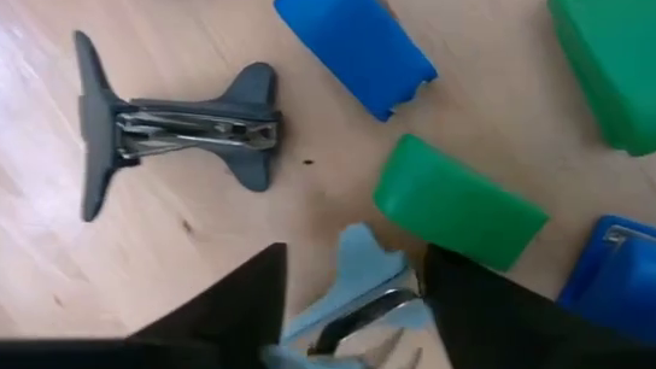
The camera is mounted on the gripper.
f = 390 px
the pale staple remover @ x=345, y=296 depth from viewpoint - 10.6 cm.
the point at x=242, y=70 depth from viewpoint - 11.2 cm.
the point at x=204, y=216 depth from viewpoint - 12.5 cm.
